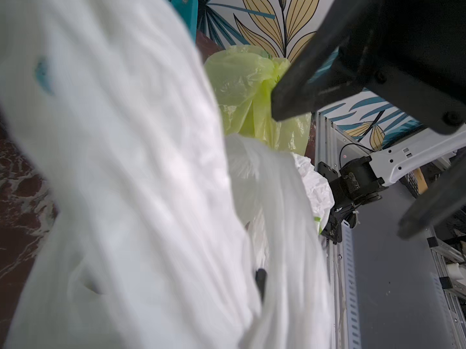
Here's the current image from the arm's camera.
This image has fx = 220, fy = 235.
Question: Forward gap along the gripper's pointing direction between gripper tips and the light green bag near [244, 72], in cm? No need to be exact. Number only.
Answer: 28

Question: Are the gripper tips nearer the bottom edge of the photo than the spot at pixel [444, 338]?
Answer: no

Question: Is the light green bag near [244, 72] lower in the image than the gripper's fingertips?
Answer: no

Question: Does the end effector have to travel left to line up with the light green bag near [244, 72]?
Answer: yes

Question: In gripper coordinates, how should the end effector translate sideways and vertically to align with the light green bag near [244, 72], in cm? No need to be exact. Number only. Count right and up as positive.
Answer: (-1, 4)

